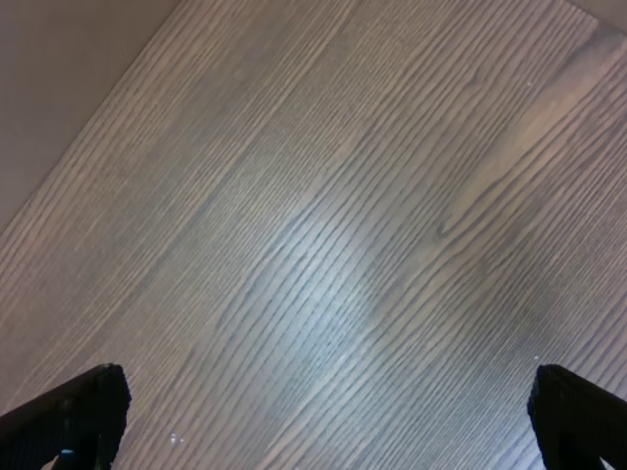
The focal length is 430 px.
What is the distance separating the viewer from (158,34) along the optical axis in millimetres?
469

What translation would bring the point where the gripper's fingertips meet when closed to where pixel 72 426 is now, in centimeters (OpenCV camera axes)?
(-4.6, 0.0, -1.7)

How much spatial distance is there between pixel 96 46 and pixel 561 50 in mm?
457

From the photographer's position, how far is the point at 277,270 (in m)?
0.425

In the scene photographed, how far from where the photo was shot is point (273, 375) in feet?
1.368

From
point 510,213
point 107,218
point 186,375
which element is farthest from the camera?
point 107,218

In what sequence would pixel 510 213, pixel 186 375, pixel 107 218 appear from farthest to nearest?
1. pixel 107 218
2. pixel 186 375
3. pixel 510 213

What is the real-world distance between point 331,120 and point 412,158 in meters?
0.090

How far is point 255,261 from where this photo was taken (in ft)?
1.410

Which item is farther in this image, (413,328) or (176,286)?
(176,286)

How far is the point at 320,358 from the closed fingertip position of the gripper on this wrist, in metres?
0.327

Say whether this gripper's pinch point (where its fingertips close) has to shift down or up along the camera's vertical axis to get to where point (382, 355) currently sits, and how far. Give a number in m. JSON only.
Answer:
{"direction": "down", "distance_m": 0.080}

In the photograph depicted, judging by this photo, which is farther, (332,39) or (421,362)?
(332,39)

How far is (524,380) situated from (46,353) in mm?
485

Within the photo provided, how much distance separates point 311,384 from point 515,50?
1.253 feet

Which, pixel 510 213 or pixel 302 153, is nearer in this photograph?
pixel 510 213

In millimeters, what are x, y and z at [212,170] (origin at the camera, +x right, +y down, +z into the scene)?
(-105, -68, 445)

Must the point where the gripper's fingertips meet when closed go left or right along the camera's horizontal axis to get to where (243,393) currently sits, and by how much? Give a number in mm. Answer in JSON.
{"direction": "left", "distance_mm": 71}

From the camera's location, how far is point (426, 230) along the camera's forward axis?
1.331 feet

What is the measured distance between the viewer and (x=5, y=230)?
47.7cm

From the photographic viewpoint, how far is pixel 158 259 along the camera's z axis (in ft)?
1.464

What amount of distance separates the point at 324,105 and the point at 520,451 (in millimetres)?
376

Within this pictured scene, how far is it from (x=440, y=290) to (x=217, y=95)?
11.97 inches

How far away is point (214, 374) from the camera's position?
426 mm

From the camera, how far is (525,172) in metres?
0.396

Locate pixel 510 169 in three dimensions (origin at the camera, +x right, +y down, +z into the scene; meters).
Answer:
(0.188, -0.063, 0.398)

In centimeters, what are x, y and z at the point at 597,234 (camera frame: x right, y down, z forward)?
(26.1, -0.1, 38.1)
